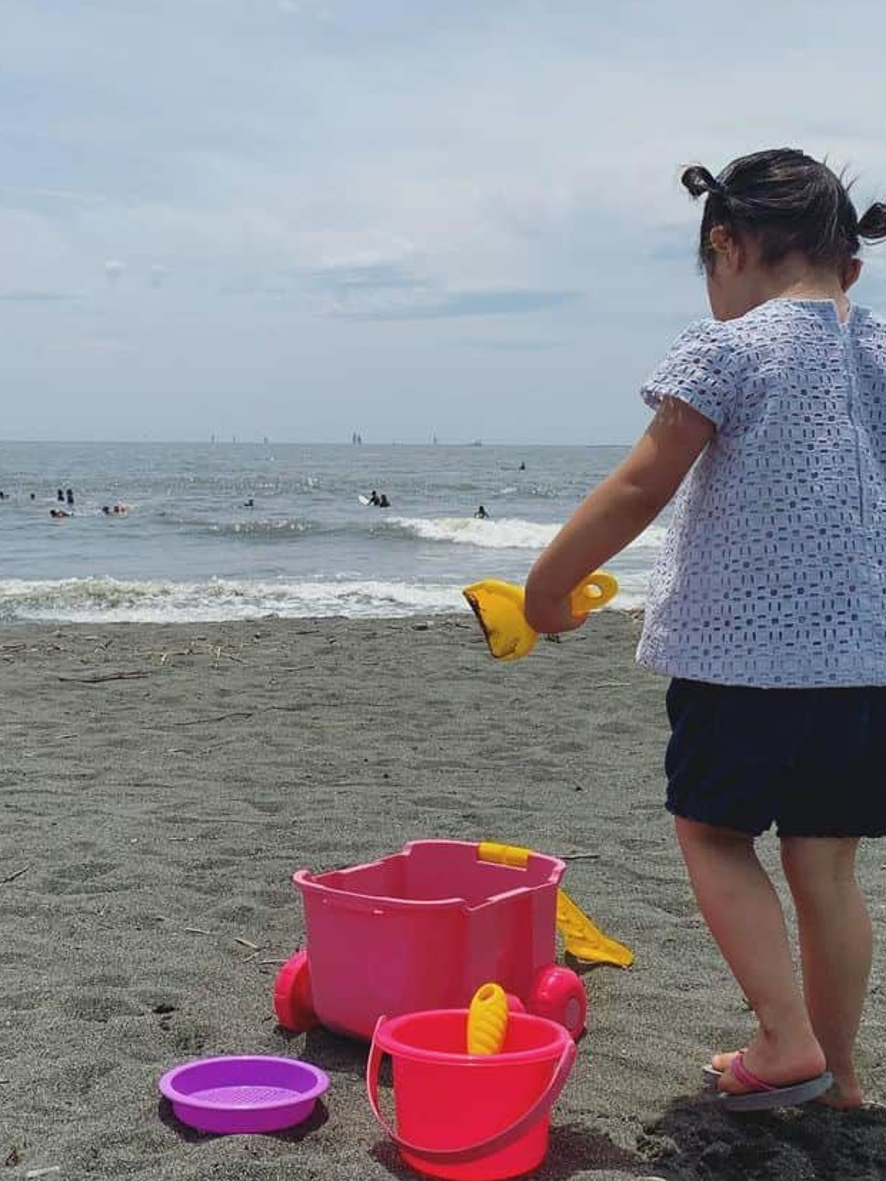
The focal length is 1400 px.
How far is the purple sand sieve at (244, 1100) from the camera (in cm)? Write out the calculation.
Endpoints: (158, 1091), (328, 1091)
True size ≈ 34.4 cm
Size in the image = 328 − 158 = 170 px
Distance from the camera = focal length × true size ÷ size in the image = 1400 × 34.4 ÷ 170 = 283.3 cm
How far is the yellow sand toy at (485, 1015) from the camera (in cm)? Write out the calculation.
Endpoints: (490, 983), (487, 1056)
True size ≈ 14.0 cm
Size in the image = √((490 − 487)² + (1056 − 983)²) = 73 px
Distance from the camera = focal length × true size ÷ size in the image = 1400 × 14.0 ÷ 73 = 268.5 cm
